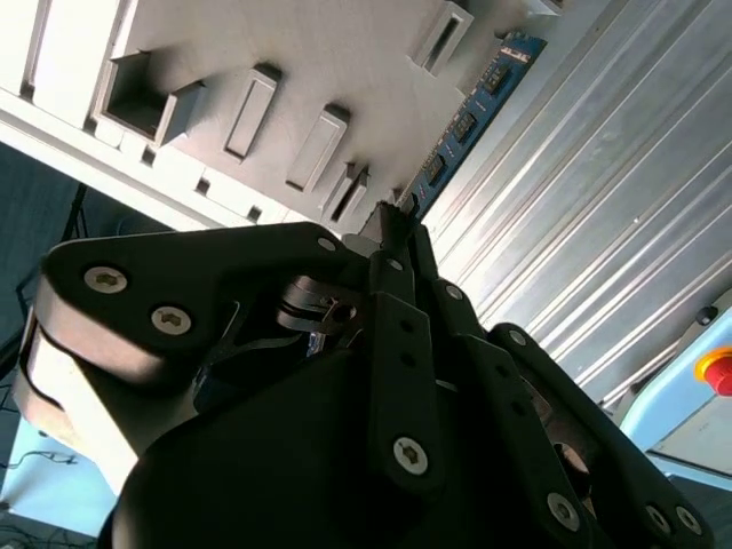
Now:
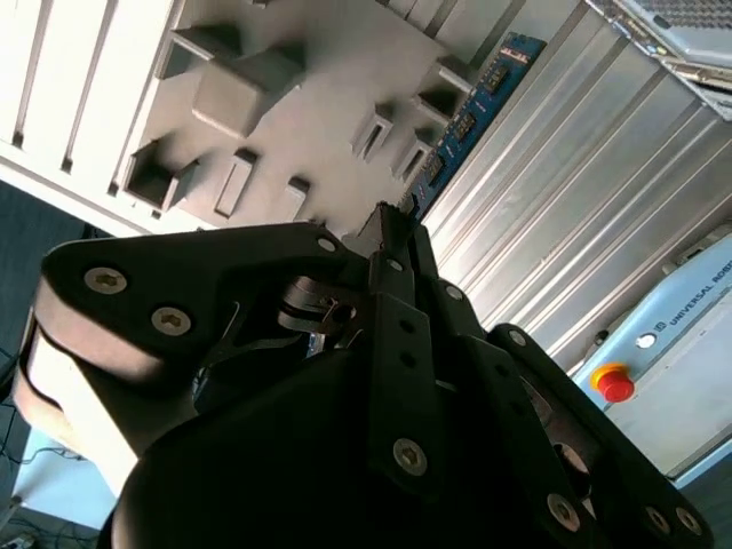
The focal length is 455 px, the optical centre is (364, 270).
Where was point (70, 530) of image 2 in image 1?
[61, 536]
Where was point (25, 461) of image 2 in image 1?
[12, 465]
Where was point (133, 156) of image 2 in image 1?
[114, 63]
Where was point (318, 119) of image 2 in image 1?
[366, 19]
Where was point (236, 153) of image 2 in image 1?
[254, 68]
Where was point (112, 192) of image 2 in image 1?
[89, 130]
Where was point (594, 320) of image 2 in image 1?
[692, 296]
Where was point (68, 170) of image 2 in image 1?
[29, 99]
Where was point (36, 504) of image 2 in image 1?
[23, 511]
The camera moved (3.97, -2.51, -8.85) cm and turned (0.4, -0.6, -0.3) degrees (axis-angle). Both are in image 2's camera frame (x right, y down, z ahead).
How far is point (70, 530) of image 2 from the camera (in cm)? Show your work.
Same point in image 1: (61, 536)
Lens distortion: small
Corrected for the turn = (61, 536) rotated by (-0.4, 0.6, 0.3) degrees = (65, 537)
Disparity in y = 537 − 530 = 7 px, too small to triangulate
Estimated depth ≈ 192.5 cm
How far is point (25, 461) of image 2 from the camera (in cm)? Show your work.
Same point in image 1: (12, 465)
Lens distortion: small
Corrected for the turn = (12, 465) rotated by (-0.4, 0.6, 0.3) degrees = (18, 465)
Disparity in x = 18 − 25 = -7 px, too small to triangulate
Estimated depth ≈ 163.5 cm
